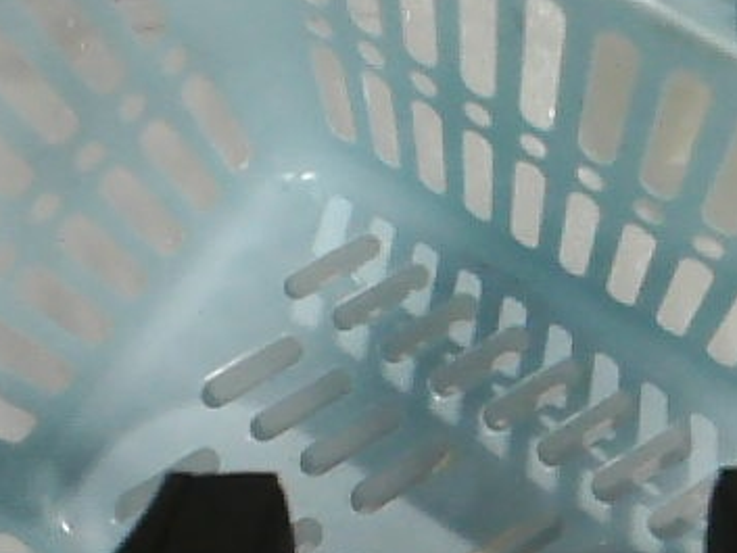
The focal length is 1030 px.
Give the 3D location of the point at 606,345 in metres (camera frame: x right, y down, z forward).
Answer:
(0.083, 0.024, 0.352)

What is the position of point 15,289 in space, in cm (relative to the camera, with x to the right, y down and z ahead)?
(-9.9, 0.3, 30.5)

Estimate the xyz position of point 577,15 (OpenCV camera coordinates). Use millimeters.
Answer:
(47, -59, 227)

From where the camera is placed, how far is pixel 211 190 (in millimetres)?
359

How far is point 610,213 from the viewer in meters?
0.291

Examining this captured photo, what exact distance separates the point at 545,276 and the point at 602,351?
0.108 ft

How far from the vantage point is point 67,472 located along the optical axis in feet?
1.175

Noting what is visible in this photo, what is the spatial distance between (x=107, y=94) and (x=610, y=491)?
7.87 inches

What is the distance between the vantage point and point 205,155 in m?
0.345

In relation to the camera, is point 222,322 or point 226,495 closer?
point 226,495

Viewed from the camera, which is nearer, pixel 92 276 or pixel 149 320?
pixel 92 276

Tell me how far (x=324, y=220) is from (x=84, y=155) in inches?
4.16

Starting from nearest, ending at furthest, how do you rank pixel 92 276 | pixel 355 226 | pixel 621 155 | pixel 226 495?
pixel 226 495, pixel 621 155, pixel 92 276, pixel 355 226

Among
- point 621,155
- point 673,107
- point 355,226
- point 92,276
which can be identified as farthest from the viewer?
point 355,226

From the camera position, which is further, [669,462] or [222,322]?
[222,322]

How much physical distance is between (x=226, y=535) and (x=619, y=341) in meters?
0.271

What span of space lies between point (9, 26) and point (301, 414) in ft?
0.537

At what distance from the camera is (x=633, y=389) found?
34.8 cm

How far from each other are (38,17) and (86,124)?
0.132 ft

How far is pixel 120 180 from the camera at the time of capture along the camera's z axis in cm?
31.8

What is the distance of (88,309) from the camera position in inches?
13.31

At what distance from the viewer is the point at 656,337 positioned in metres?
0.339

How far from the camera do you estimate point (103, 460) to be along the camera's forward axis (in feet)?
1.182
